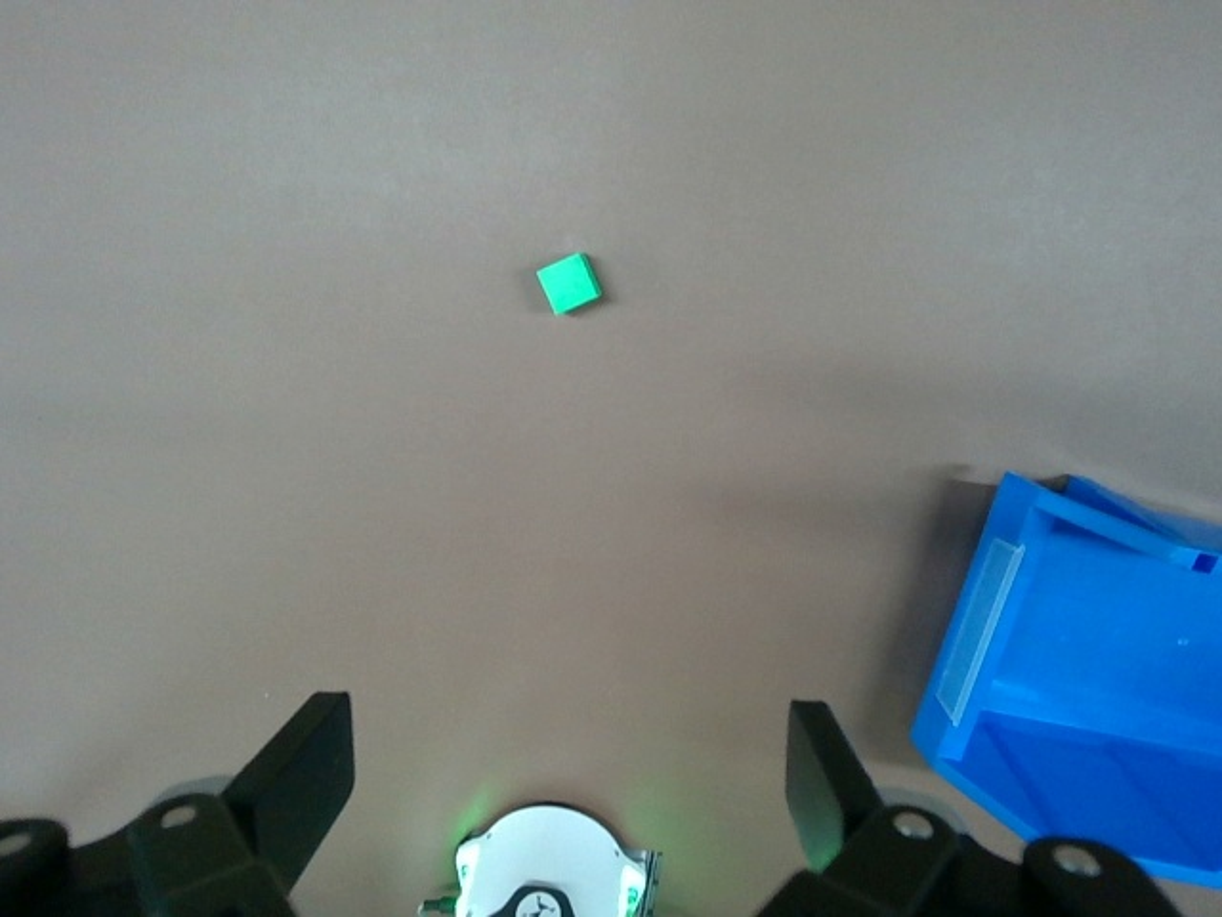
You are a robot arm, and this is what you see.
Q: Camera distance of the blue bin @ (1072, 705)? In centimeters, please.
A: about 63.2 centimeters
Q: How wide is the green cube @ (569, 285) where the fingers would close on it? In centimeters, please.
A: about 3.8 centimeters
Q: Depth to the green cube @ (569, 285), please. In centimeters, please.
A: about 54.0 centimeters
